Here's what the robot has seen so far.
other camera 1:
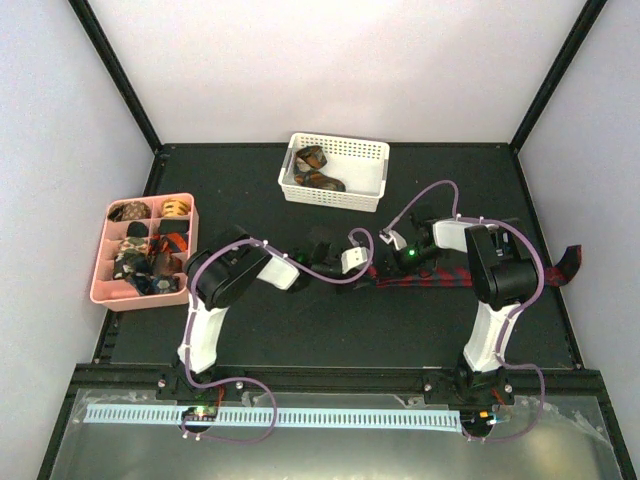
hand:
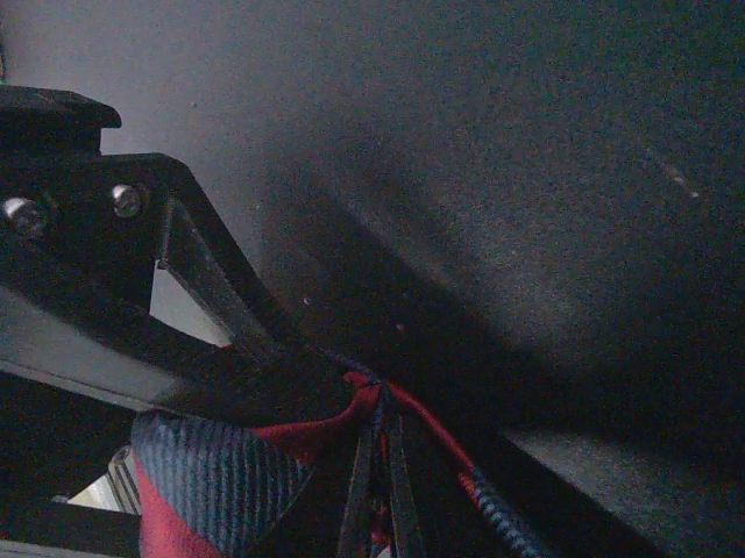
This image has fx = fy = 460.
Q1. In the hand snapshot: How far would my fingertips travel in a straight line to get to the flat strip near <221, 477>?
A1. 1.3 in

